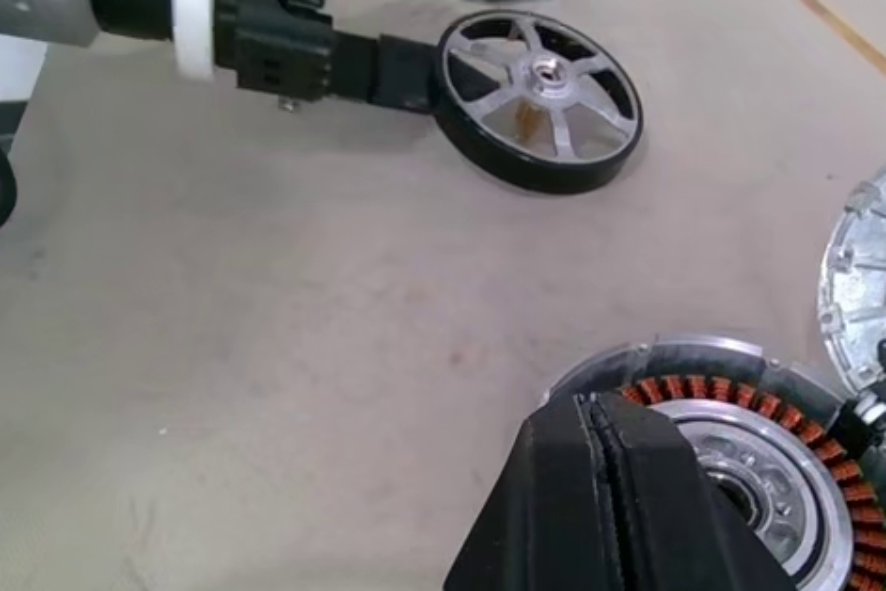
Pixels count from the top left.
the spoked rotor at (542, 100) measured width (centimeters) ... 8.2
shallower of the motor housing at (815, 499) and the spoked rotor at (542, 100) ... motor housing
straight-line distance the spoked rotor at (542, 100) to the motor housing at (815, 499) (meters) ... 0.180
